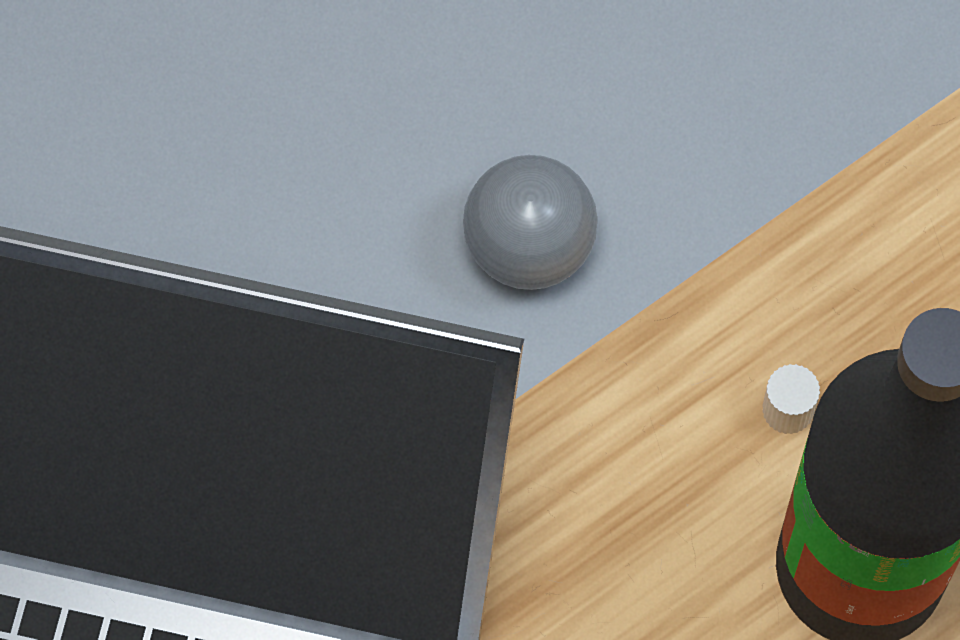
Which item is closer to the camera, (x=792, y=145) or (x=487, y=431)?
(x=487, y=431)

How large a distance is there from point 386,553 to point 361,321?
133 millimetres

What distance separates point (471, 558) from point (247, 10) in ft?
1.028

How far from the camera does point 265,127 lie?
1.576 metres

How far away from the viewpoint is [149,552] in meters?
1.470

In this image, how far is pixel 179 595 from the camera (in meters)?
1.487

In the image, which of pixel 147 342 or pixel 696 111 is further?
pixel 696 111

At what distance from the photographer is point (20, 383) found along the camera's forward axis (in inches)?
55.66

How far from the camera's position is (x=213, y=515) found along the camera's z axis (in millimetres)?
1445

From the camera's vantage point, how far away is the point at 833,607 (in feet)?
4.743

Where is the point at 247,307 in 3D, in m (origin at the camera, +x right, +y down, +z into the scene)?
(-0.092, -0.005, 1.357)

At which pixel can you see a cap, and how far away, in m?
[790,399], 1.501 m

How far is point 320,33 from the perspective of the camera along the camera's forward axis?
1.592 m

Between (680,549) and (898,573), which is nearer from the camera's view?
(898,573)

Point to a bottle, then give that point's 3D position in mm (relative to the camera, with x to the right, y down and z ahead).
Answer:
(879, 491), at (153, 66, 1304)

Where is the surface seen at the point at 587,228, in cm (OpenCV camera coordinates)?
(4.8, -4.1, 151.2)

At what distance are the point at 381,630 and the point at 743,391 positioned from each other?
199mm

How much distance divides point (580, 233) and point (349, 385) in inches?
6.98

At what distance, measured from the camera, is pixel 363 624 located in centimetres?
147.4
